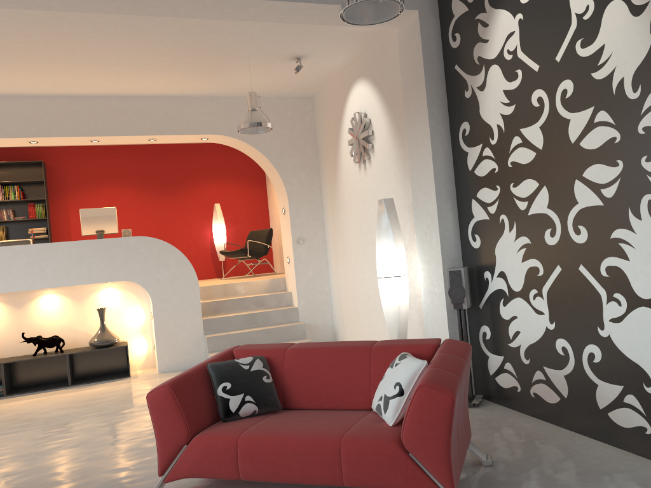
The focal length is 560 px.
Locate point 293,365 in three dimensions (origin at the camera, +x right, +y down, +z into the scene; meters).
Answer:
(-0.21, 0.79, 3.69)

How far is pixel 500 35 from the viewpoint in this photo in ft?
13.5

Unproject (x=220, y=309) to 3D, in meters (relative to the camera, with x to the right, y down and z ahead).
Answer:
(-1.41, 0.88, 7.62)

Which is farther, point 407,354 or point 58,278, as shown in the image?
point 58,278

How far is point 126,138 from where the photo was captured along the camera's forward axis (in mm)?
7214

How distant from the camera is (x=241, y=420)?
11.1 ft

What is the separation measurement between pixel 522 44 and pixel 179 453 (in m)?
3.46

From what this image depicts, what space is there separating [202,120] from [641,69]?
5500mm

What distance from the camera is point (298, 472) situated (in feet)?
9.62

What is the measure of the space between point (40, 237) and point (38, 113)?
3.03 meters

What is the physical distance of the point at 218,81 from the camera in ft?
22.4

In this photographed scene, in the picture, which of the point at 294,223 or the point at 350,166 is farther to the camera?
the point at 294,223

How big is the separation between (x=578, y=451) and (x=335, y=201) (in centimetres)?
465

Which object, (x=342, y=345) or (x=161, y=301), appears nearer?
(x=342, y=345)

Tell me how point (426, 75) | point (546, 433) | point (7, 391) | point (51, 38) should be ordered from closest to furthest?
point (546, 433), point (426, 75), point (51, 38), point (7, 391)

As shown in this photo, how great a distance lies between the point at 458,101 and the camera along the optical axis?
4.67 metres

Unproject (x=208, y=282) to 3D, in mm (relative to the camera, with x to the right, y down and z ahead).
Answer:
(-1861, 610, 8944)

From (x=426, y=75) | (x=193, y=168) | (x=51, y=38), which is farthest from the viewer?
(x=193, y=168)

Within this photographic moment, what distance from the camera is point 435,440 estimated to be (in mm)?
2701

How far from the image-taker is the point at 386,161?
597 cm

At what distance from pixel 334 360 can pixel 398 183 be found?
266 cm

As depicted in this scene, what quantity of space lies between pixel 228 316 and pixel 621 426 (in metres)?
5.05

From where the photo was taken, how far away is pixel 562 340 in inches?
149
